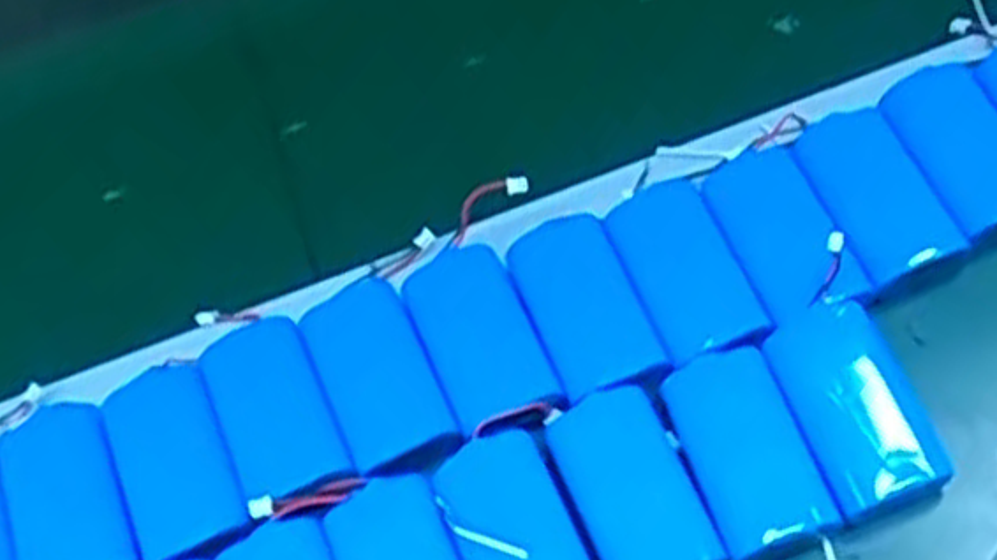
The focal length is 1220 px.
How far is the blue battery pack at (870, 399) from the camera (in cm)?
39.9
